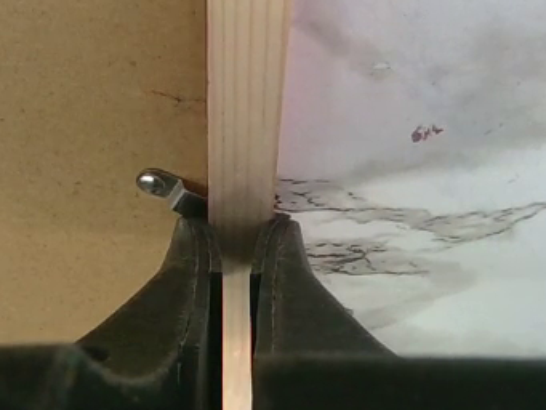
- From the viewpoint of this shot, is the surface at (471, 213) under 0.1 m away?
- No.
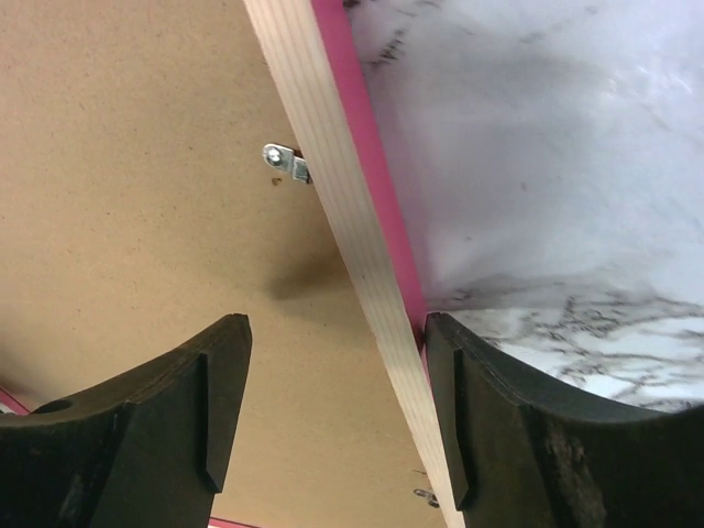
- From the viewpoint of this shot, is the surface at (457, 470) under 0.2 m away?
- Yes.
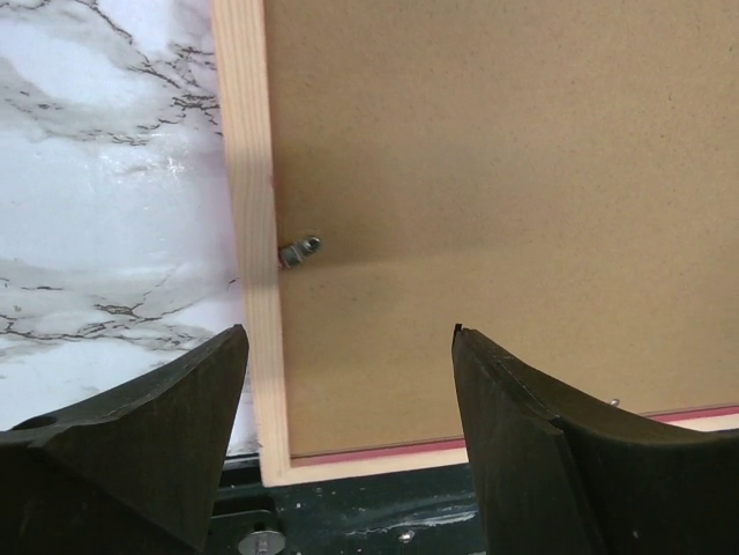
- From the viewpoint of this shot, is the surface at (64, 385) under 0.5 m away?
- Yes.
